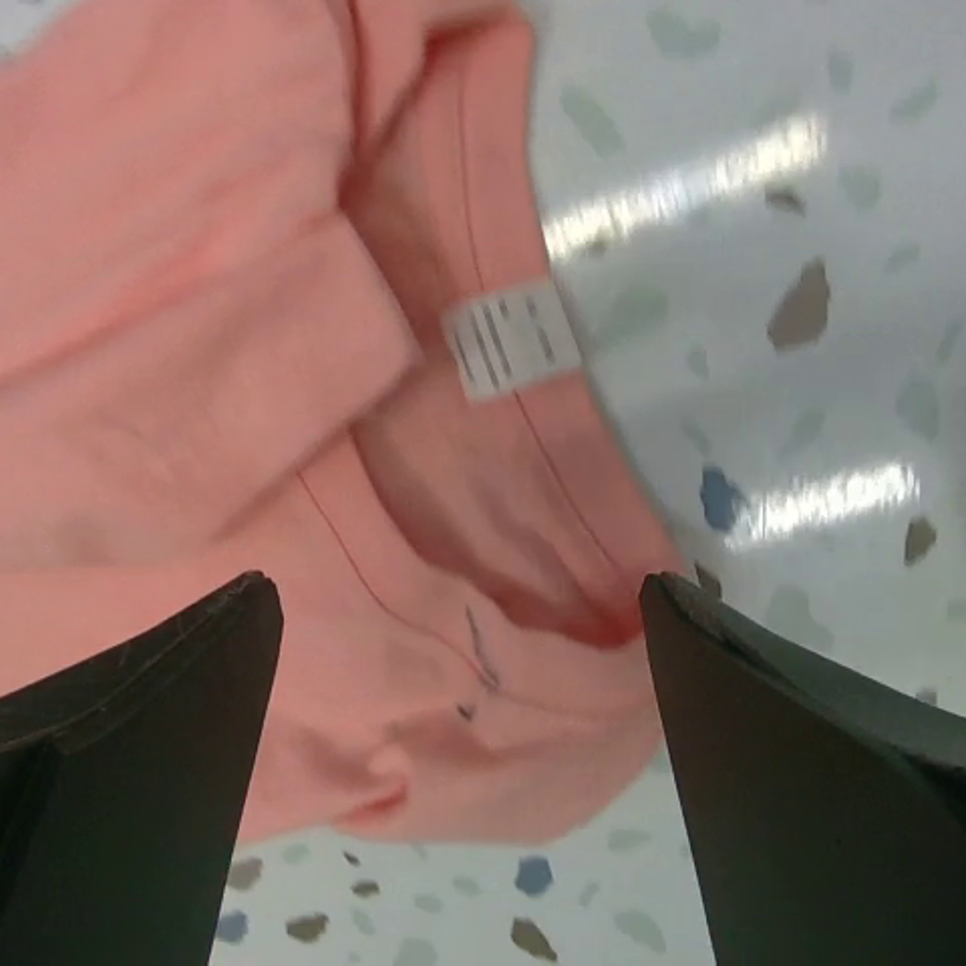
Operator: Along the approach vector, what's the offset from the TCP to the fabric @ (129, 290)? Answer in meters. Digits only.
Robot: 0.114
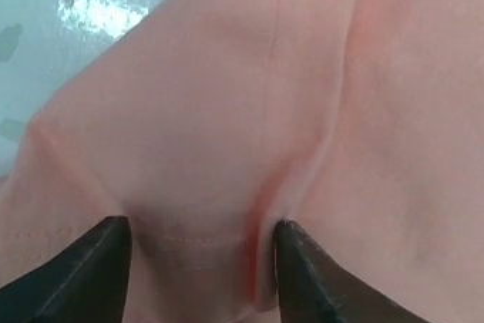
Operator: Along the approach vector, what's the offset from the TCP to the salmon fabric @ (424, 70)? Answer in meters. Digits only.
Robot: 0.035
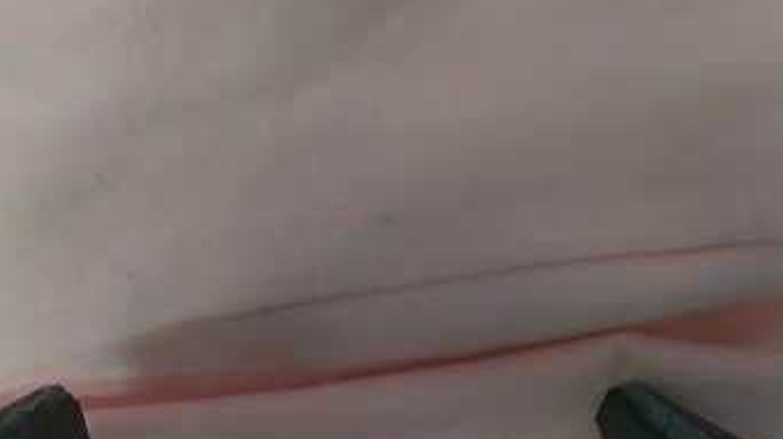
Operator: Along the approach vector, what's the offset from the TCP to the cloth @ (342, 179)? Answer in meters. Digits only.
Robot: 0.026
